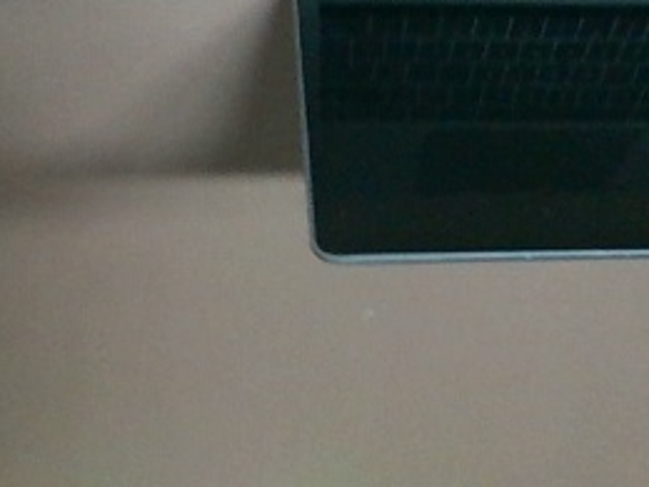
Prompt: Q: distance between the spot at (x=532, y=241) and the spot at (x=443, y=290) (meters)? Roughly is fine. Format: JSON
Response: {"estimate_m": 0.24}

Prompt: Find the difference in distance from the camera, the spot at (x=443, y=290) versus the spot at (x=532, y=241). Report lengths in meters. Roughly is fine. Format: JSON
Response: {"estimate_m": 0.24}

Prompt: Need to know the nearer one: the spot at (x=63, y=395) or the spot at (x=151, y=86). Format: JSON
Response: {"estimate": "spot at (x=151, y=86)"}

